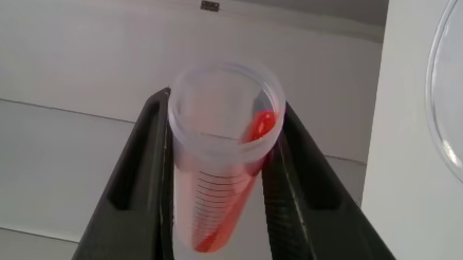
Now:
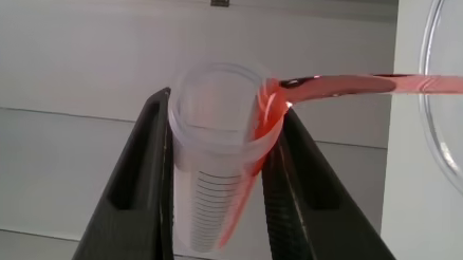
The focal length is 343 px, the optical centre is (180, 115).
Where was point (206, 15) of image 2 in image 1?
[196, 18]
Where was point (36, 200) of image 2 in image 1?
[6, 192]
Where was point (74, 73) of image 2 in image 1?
[57, 65]
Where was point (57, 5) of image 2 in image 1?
out of view
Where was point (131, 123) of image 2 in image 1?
[116, 120]
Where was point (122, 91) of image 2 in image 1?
[104, 87]
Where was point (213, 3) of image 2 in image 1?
[202, 7]
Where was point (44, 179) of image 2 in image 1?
[17, 171]
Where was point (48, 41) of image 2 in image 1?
[32, 31]
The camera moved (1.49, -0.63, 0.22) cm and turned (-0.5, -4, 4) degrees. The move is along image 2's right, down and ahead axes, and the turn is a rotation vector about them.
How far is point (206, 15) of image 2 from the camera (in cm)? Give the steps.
In image 1: (196, 18)
Lens distortion: small
With the camera's turn undone = (196, 18) rotated by (0.5, 4, -4) degrees = (213, 13)
Shift in x = 213 - 206 = 7 px, too small to triangulate
Depth by eye: about 80.9 cm
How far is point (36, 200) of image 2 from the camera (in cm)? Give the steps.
In image 1: (6, 192)
Lens distortion: small
With the camera's turn undone = (6, 192) rotated by (0.5, 4, -4) degrees = (41, 197)
Shift in x = 41 - 36 = 5 px, too small to triangulate
Depth by eye: about 111.7 cm
